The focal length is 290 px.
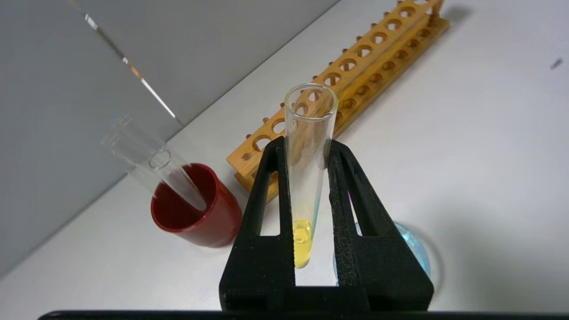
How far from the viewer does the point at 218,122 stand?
48.2 centimetres

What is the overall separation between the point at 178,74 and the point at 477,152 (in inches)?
16.62

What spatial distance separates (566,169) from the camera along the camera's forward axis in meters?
0.311

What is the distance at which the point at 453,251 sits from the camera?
30.0 centimetres

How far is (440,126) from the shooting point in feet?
1.234

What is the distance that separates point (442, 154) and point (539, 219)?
0.371 ft

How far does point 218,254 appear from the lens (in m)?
0.365

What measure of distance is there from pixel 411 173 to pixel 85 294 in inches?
18.01

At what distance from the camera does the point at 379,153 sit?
1.246 feet

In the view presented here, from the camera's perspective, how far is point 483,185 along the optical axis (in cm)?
32.5

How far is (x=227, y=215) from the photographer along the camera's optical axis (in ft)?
1.098

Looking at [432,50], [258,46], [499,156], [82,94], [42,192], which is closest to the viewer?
[499,156]

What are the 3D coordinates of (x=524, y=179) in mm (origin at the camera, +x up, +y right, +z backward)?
(-24, 270, -316)

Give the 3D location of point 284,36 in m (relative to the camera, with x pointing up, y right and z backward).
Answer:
(0.225, 0.005, -0.531)

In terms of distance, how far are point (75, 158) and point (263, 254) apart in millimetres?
437

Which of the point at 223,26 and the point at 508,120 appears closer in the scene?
the point at 508,120

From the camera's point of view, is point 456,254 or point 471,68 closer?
point 456,254

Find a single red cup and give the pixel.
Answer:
[196,213]
